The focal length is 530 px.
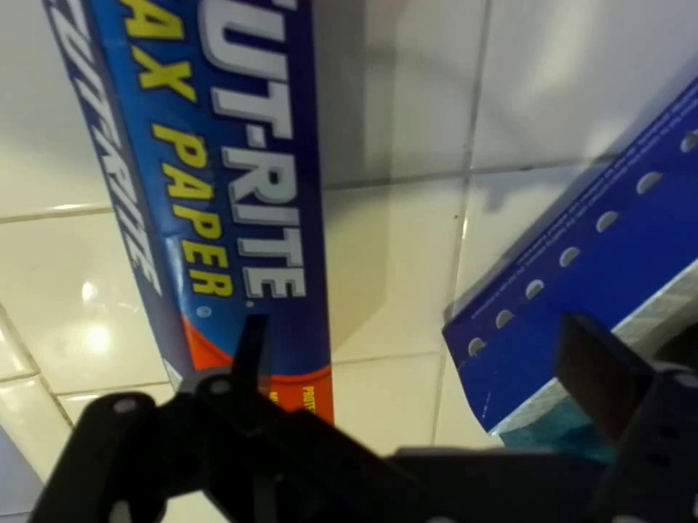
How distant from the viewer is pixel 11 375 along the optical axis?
267 millimetres

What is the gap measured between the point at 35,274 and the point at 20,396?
0.089m

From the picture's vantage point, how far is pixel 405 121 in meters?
0.211

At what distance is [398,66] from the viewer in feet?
0.645

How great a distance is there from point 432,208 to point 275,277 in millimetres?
96

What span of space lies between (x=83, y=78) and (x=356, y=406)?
243mm

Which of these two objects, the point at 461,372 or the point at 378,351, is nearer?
the point at 461,372

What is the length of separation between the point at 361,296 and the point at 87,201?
0.132m

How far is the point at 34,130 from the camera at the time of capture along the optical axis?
19.1 cm

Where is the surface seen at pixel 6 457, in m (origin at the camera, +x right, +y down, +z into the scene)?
(-0.958, 0.550, 1.438)

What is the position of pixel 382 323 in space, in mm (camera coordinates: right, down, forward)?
(17, 33, 281)

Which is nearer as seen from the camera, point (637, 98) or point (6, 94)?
point (6, 94)

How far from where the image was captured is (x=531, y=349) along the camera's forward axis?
22.2 centimetres

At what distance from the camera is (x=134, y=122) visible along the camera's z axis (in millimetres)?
132

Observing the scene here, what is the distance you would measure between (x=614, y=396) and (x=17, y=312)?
246 millimetres

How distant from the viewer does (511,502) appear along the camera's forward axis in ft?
0.280

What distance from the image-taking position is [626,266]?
0.668 feet

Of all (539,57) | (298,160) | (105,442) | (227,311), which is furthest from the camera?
(539,57)

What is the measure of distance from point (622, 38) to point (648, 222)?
0.227 ft

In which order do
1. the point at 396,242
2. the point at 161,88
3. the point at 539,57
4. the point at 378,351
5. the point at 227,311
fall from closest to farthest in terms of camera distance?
1. the point at 161,88
2. the point at 227,311
3. the point at 539,57
4. the point at 396,242
5. the point at 378,351

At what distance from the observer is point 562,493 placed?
88 mm

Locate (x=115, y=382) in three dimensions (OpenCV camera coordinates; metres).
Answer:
(-0.127, 0.066, 0.281)

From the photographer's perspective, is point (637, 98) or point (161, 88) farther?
point (637, 98)
